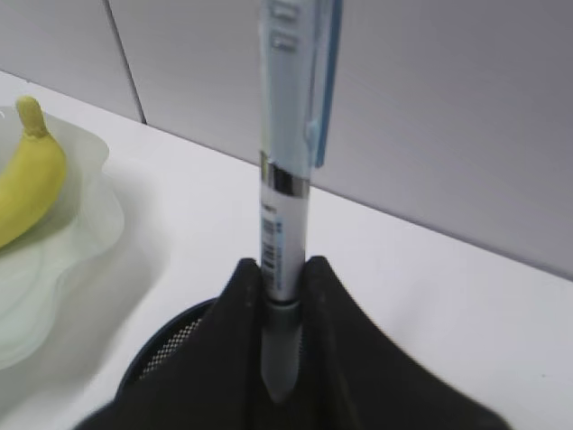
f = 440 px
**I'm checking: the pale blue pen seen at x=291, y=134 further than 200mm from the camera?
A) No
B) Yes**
A

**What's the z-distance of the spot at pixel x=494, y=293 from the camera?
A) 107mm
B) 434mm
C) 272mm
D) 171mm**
C

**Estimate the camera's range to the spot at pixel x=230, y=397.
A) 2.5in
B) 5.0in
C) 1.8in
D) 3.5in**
A

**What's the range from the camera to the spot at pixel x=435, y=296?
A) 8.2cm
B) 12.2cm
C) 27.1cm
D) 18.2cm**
C

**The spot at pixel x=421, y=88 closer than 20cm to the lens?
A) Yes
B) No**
B

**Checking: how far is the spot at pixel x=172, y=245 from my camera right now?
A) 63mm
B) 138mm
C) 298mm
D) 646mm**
C

